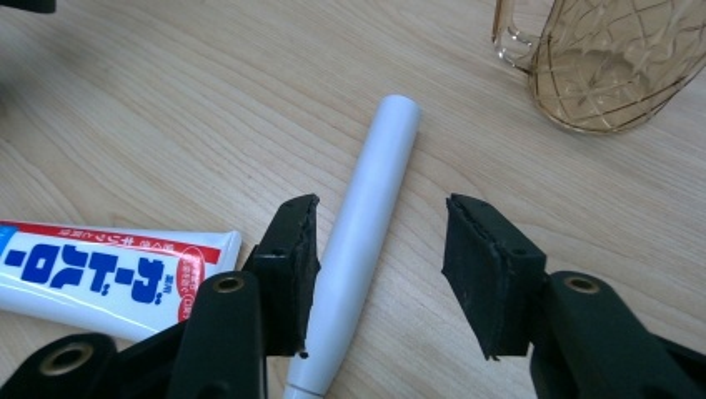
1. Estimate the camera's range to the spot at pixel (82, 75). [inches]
10.5 in, roughly.
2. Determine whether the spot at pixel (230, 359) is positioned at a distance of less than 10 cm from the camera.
yes
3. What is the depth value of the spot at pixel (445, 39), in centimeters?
24.5 cm or so.
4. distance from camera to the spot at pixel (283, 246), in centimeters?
The spot at pixel (283, 246) sits about 7.6 cm away.
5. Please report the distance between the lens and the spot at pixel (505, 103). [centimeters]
I'd estimate 21.4 cm.
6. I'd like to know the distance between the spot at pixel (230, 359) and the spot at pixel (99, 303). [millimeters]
143 mm or so.
